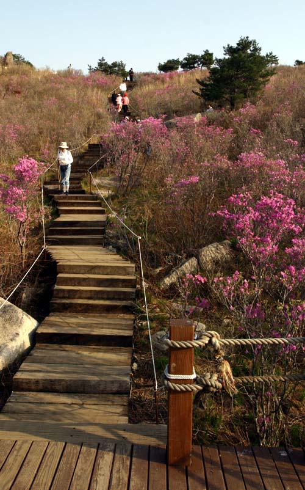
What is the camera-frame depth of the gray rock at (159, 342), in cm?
564.1
